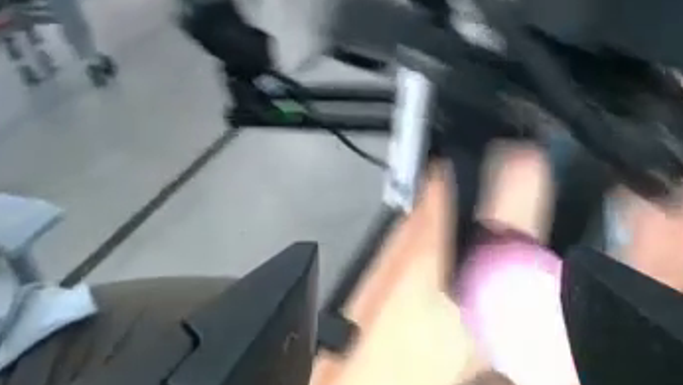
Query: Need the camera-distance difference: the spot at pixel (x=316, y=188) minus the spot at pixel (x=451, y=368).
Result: ~1684 millimeters
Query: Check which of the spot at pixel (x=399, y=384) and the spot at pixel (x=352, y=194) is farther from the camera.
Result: the spot at pixel (x=352, y=194)
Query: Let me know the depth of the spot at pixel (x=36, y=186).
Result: ~2588 millimeters
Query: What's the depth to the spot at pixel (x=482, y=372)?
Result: ~404 millimeters
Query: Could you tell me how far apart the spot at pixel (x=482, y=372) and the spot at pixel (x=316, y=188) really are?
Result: ~1706 millimeters
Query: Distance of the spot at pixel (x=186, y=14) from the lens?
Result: ~656 millimeters
